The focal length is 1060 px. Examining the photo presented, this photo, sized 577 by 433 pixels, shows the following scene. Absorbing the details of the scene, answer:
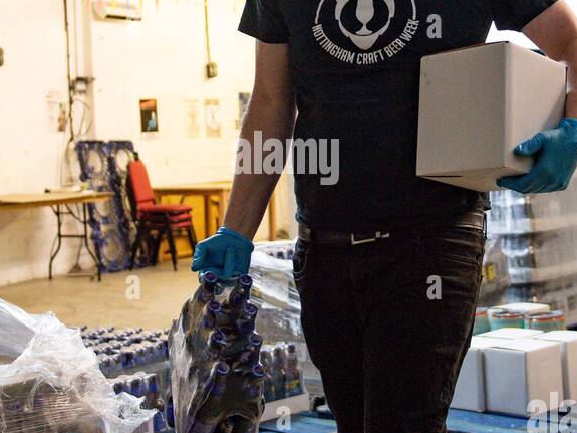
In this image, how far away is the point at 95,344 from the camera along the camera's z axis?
4300 mm

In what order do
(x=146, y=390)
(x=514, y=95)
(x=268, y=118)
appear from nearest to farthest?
(x=514, y=95) → (x=268, y=118) → (x=146, y=390)

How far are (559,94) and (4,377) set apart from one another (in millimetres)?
1570

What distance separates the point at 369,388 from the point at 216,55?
1262cm

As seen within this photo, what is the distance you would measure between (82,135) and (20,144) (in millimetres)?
1015

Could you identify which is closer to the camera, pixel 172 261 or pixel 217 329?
pixel 217 329

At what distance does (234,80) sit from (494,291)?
30.3 ft

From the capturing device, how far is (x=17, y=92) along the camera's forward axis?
1134cm

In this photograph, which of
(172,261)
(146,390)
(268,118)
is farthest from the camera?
(172,261)

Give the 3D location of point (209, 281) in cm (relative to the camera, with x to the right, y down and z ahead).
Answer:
(-18, 15, 240)

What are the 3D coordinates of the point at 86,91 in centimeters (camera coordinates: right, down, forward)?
(-234, -144, 1225)

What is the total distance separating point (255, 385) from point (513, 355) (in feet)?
7.89

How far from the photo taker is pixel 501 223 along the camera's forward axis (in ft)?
19.8

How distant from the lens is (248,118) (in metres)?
2.43

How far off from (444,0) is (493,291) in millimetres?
4085

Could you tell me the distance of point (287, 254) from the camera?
219 inches

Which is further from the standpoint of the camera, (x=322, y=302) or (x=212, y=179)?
(x=212, y=179)

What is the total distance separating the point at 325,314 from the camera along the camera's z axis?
222 cm

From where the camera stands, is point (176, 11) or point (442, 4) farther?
point (176, 11)

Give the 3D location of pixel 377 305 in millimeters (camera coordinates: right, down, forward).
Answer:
(179, 179, 2120)

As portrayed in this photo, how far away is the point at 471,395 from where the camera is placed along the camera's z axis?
4.67m

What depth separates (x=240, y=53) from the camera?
14.8m

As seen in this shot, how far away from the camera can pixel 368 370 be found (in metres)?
2.10
